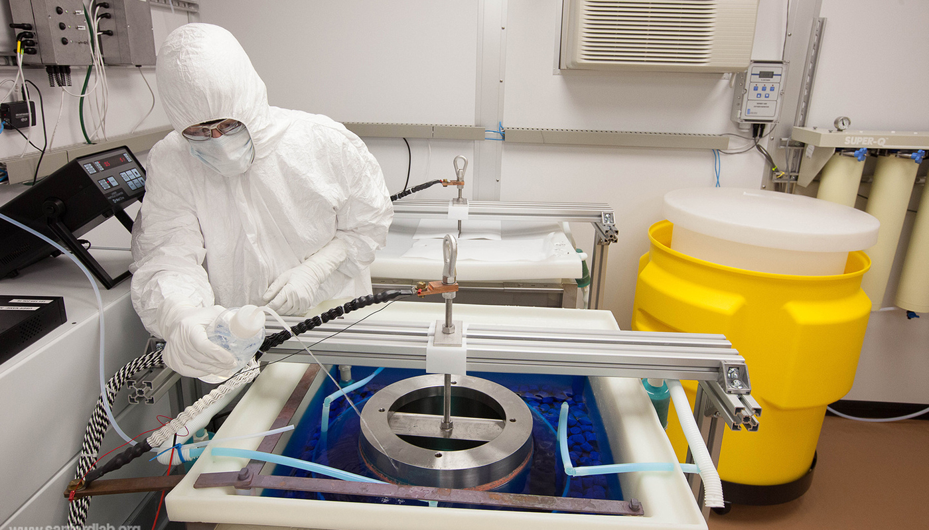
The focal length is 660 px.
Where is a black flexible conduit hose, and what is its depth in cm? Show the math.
Pixel: (154, 360)
Endpoints: (79, 460), (411, 288)
Apparent size = √((411 - 79)² + (460 - 288)²) = 374 px
Physical size ≈ 67.0 cm
Depth = focal length · physical size / apparent size = 660 · 67.0 / 374 = 118.2 cm
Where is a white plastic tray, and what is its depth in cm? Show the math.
Pixel: (478, 251)
Endpoints: (378, 251), (578, 255)
Apparent size = √((578 - 378)² + (255 - 251)²) = 200 px
Physical size ≈ 69.5 cm
Depth = focal length · physical size / apparent size = 660 · 69.5 / 200 = 229.3 cm
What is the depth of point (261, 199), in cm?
156.0
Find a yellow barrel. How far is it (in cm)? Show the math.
Pixel: (769, 341)
Endpoints: (663, 221), (821, 425)
Apparent size = √((821 - 663)² + (425 - 221)²) = 258 px
Physical size ≈ 77.2 cm
Depth = focal length · physical size / apparent size = 660 · 77.2 / 258 = 197.5 cm
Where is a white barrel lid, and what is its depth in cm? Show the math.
Pixel: (770, 219)
Endpoints: (664, 204), (876, 232)
Apparent size = √((876 - 664)² + (232 - 204)²) = 214 px
Physical size ≈ 65.0 cm
Depth = focal length · physical size / apparent size = 660 · 65.0 / 214 = 200.5 cm
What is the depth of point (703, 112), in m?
2.673
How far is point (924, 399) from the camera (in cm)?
286.4
